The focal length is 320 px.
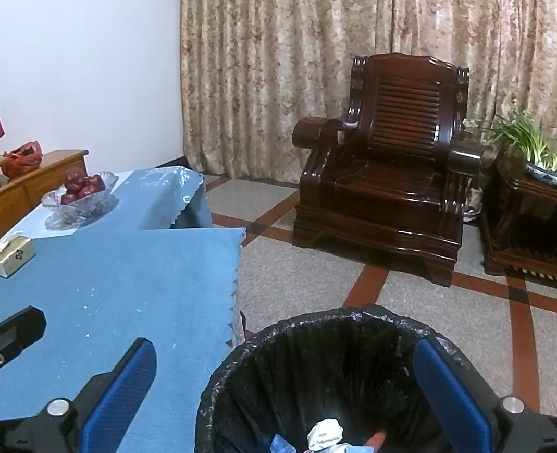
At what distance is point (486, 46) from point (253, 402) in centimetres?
208.8

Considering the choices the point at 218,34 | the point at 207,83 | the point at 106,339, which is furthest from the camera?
the point at 207,83

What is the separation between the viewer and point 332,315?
0.428 metres

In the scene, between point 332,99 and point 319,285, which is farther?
point 332,99

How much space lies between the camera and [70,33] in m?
1.480

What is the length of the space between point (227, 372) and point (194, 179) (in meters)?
0.999

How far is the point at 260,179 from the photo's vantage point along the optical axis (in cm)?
257.4

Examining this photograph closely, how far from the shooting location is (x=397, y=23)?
1570 mm

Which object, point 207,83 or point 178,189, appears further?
point 207,83

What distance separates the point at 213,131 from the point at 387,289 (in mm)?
1973

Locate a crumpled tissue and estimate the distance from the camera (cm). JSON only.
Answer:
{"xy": [325, 435], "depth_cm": 43.0}

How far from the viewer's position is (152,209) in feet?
2.961

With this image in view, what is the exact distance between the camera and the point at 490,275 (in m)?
1.306

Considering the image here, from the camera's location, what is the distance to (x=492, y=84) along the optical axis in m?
1.429

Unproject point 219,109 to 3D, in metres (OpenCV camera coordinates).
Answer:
(-0.485, -0.970, 2.495)

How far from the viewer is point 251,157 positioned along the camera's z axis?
253.7 centimetres

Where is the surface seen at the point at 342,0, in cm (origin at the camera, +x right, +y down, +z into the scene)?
(40.5, -148.6, 168.3)

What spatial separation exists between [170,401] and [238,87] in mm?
2387
